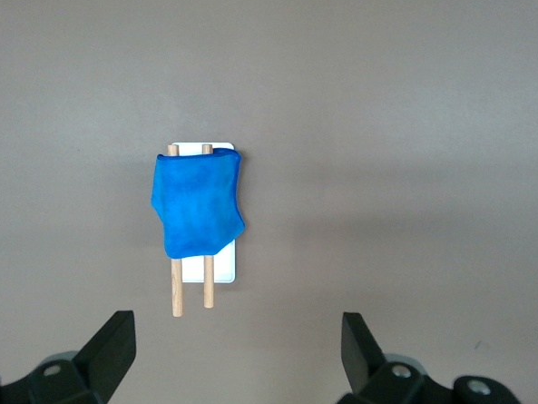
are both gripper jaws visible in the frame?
Yes, one is at the bottom left and the other at the bottom right.
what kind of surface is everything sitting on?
It's a plain, smooth grey surface.
How far does the hand need to go straight ahead to be even with the rods near [177, 292]? (Unit: cm)
32.3 cm
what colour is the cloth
Bright blue
Relative to the hand, does the rods near [177, 292] fall on the left or right?
left
